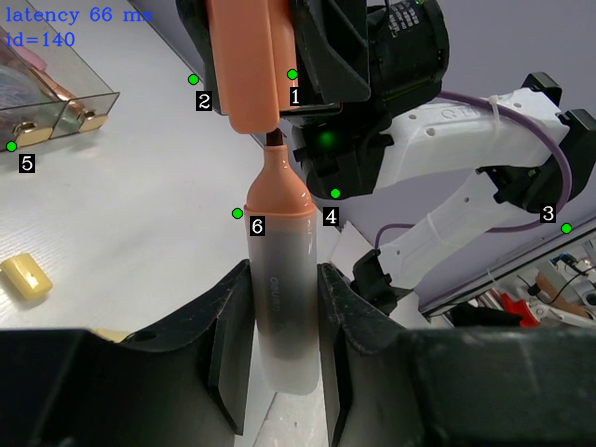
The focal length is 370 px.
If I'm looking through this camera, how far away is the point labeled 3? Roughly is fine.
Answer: 28 inches.
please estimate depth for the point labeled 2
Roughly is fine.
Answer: 29 inches.
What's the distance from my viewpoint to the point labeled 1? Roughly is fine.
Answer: 4 inches.
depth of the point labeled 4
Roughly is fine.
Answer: 12 inches.
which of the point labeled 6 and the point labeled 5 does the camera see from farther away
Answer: The point labeled 6.
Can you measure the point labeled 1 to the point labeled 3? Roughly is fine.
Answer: 32 inches.
